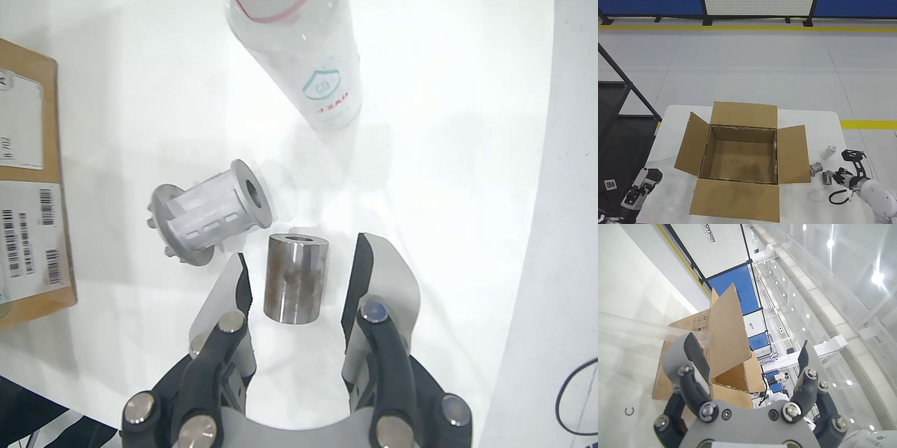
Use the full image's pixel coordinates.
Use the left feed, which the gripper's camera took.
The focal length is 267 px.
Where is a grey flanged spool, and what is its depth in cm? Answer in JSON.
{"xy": [207, 216], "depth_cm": 15.7}
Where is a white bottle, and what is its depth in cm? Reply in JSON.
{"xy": [300, 42], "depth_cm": 7.9}
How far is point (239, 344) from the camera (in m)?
0.078
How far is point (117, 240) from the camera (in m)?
0.235
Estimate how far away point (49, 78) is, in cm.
21.7
